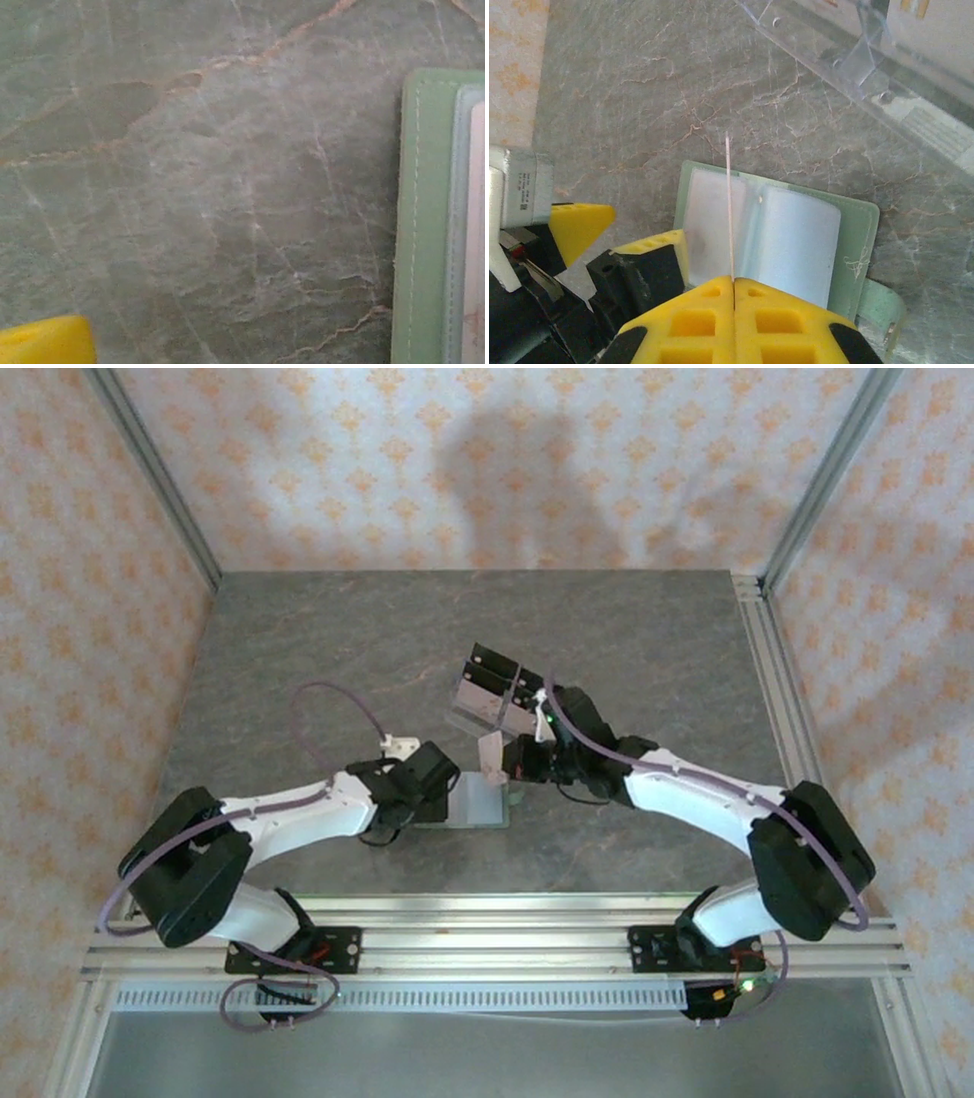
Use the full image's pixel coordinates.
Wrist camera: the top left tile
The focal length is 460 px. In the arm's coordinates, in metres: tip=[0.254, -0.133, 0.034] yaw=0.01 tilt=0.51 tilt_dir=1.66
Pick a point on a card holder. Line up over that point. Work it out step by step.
Card holder: at (418, 261)
Going straight down, the gripper lands at: (320, 293)
Offset right in the image ≈ 0.025 m
Offset up in the image ≈ 0.009 m
Image right, in the arm's axes = (cos(yaw), sin(yaw)) = (cos(0.01), sin(0.01)) = (1.000, 0.010)
Image up, in the arm's axes = (-sin(yaw), cos(yaw)) = (-0.010, 1.000)
Move = offset right * image right + offset up * image up = 0.025 * (1.000, 0.010) + 0.009 * (-0.010, 1.000) = (0.025, 0.009) m
Target = tip + move = (0.254, -0.133) + (0.025, 0.009) = (0.279, -0.124) m
Length of the move = sqrt(0.025^2 + 0.009^2) = 0.027 m
Lined up before moving (within 0.02 m)? 0.027 >= 0.02, so no
